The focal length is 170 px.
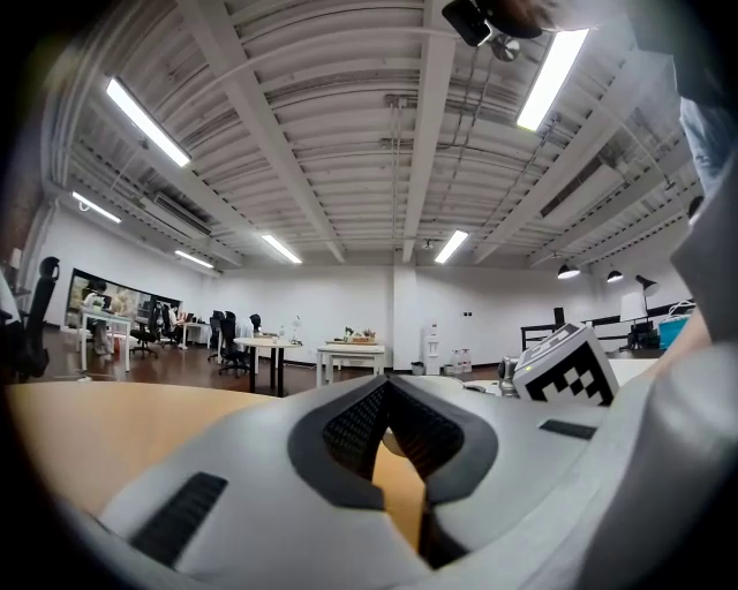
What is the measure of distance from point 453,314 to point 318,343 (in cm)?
323.1

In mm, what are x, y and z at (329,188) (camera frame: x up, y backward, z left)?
(1506, -2257, 720)

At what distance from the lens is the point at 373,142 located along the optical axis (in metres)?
1.57

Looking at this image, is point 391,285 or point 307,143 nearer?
point 307,143

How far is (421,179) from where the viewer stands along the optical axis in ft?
5.96

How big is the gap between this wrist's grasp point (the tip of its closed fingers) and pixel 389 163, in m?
2.39

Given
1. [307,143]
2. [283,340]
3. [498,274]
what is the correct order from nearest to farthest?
[307,143] → [283,340] → [498,274]

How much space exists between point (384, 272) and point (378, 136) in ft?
9.68

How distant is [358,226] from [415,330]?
2505 millimetres

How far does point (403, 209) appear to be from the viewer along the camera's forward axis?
2.73 metres

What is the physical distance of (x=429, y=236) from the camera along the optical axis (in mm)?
3570

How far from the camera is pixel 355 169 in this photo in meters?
1.95

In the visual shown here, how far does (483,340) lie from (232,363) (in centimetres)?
538.8

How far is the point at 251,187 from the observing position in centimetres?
203.0

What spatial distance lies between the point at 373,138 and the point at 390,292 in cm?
308.4

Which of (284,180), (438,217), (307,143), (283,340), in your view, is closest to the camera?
(307,143)

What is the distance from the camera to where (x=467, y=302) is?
12.951 ft

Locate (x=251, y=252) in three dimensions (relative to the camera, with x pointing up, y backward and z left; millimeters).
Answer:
(1062, -4069, 3457)

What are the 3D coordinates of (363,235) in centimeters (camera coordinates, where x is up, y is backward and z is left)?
(119.4, -357.6, 31.6)

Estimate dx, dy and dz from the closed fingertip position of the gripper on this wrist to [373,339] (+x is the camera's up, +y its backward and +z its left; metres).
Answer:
(-0.852, -3.110, 0.115)

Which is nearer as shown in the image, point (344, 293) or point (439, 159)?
point (439, 159)

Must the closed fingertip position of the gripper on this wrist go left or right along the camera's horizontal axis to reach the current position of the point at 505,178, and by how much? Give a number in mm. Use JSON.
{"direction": "right", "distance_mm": 1741}

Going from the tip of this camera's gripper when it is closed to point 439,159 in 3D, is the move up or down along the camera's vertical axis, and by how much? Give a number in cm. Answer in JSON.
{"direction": "up", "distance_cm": 166.0}

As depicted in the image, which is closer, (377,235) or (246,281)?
(377,235)

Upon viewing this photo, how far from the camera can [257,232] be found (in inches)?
121.68

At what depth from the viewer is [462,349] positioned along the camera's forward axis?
3.61 metres

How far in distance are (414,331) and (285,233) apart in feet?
11.62
